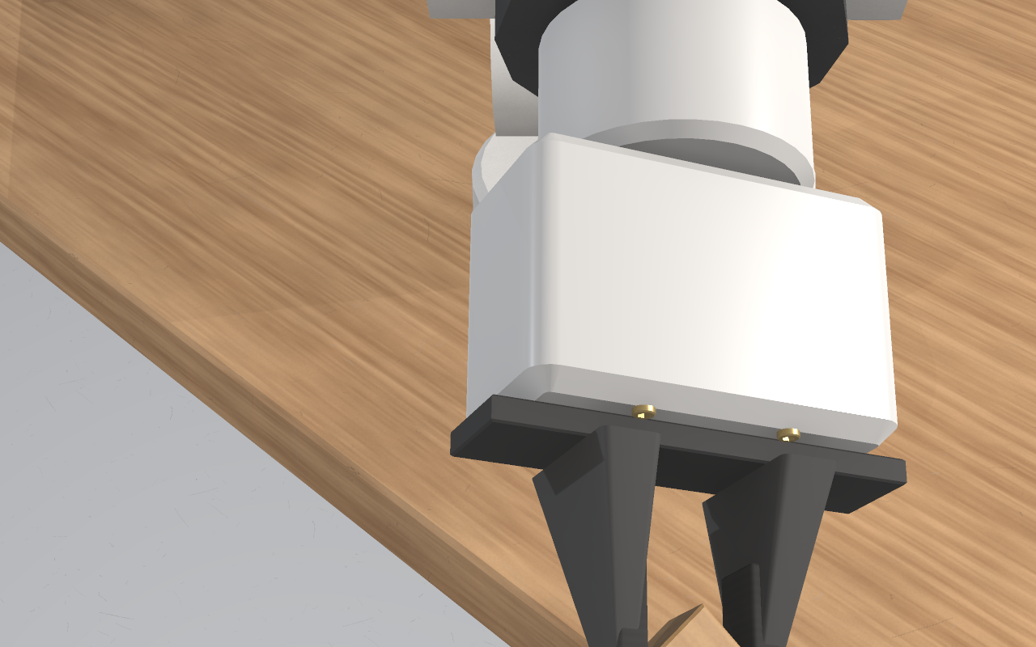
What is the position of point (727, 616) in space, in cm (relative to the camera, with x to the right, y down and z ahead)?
(4.5, 6.2, 39.4)

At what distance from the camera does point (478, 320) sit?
1.330 feet

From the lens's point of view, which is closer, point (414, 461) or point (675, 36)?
point (675, 36)

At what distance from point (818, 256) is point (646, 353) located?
0.171 ft

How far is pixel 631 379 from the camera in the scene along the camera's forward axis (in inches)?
14.83

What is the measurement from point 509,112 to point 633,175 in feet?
1.03

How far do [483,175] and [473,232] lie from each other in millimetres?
351

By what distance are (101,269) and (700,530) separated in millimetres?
290

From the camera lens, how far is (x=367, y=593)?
172.7 centimetres

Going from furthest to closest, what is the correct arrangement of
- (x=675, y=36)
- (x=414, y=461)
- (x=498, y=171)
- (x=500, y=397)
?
(x=498, y=171)
(x=414, y=461)
(x=675, y=36)
(x=500, y=397)

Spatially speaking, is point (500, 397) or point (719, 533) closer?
point (500, 397)

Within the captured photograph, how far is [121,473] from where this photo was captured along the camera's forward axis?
1874 millimetres

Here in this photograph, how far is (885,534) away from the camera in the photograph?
0.64 m

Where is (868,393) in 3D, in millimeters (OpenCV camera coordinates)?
(75, 15, 398)

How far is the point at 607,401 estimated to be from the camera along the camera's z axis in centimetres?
37.8

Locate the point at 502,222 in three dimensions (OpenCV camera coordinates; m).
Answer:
(-0.003, -0.022, 0.401)

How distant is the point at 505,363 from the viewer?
38.5 centimetres

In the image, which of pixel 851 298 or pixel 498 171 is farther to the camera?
pixel 498 171

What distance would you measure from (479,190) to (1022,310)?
0.736 ft

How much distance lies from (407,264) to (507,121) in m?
0.09

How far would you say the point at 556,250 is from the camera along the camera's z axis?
15.00 inches

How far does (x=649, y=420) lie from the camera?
38.6 centimetres

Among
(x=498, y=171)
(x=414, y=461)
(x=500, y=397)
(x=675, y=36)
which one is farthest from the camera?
(x=498, y=171)
